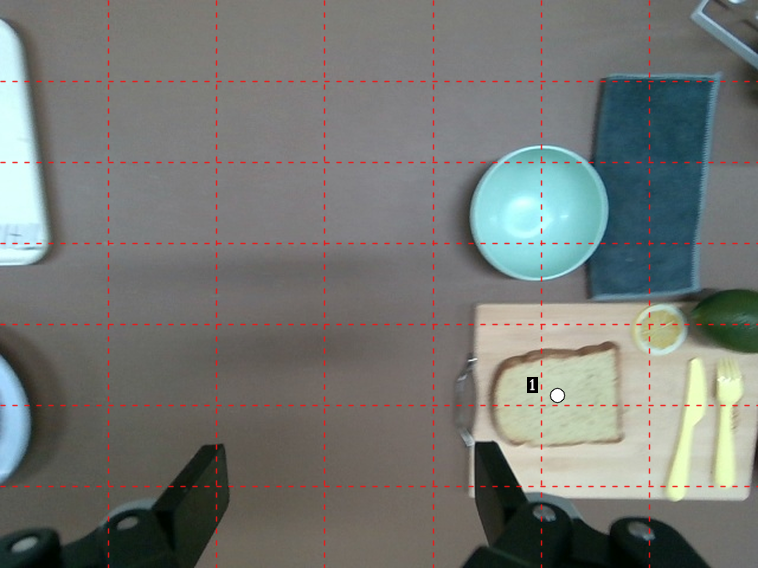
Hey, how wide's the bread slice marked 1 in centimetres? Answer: 14.7cm
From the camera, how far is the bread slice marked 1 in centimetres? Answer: 52.4cm
